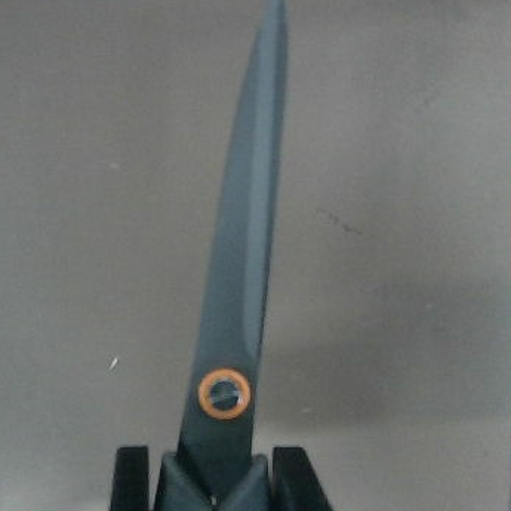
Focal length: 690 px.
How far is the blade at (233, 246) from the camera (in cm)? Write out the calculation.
Physical span ≈ 9.6 cm
Edge pixels: (210, 494), (254, 39)
Apparent span = √((254 − 210)² + (494 − 39)²) = 457 px
Depth = focal length × physical span ÷ apparent span = 690 × 9.6 ÷ 457 = 14.5 cm
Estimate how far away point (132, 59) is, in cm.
17.6
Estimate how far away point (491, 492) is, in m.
0.191
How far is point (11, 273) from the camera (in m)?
0.187
